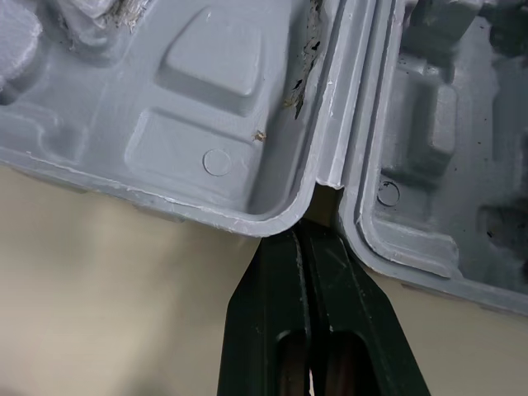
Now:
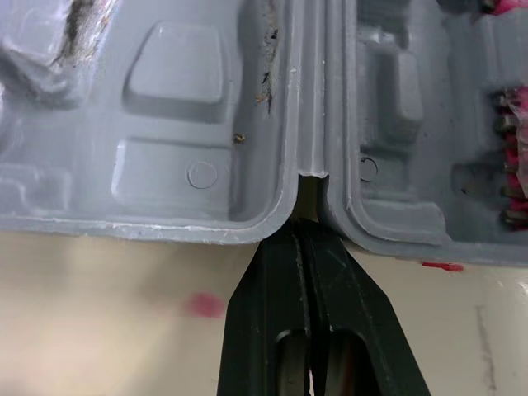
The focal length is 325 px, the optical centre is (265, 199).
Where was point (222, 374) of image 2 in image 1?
on the gripper
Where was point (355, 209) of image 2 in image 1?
moved
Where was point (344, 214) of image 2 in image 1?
moved
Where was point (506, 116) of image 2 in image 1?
out of view
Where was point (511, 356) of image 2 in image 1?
out of view
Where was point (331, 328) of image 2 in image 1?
on the gripper
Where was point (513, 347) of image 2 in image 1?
out of view
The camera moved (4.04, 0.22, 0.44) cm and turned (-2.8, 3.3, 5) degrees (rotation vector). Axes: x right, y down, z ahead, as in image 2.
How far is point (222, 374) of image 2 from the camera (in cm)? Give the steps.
Match in image 1: it moves with the camera, so can't triangulate
Depth by eye ≈ 5.3 cm
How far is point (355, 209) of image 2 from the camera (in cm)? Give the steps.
Match in image 1: it moved, so can't triangulate
Depth by eye ≈ 7.5 cm
